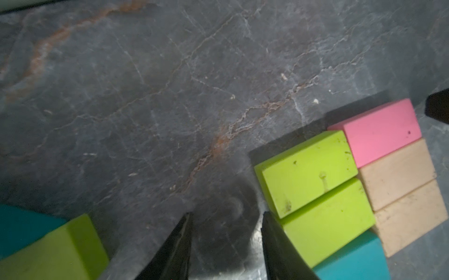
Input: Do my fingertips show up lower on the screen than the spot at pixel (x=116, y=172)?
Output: yes
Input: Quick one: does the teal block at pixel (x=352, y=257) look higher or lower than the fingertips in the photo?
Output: lower
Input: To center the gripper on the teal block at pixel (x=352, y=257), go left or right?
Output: right
